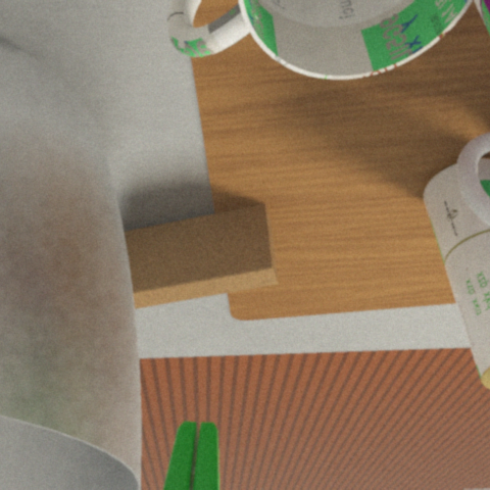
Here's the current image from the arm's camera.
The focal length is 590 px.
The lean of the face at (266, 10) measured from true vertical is 1 degree.
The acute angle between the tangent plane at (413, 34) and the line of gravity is 0 degrees.
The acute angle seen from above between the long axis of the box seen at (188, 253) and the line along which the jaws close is 13 degrees.
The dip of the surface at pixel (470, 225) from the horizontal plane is 90 degrees.
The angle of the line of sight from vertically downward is 54 degrees.
